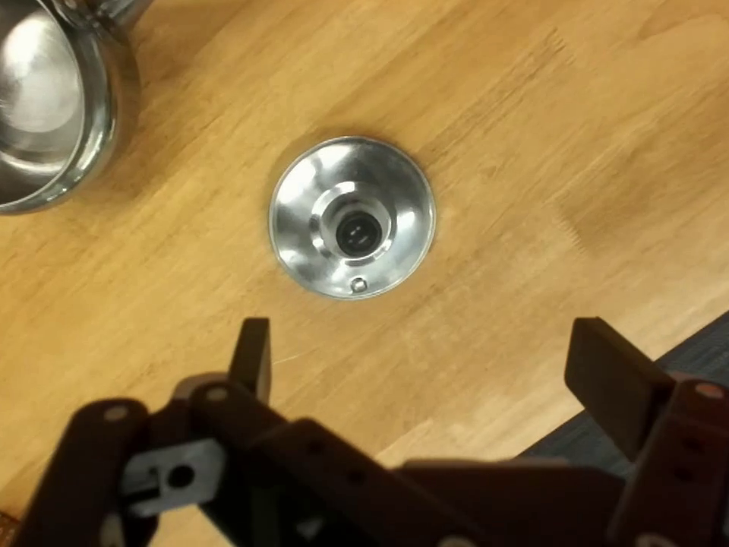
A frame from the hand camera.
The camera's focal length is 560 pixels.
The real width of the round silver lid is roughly 93 mm.
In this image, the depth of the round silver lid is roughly 302 mm.
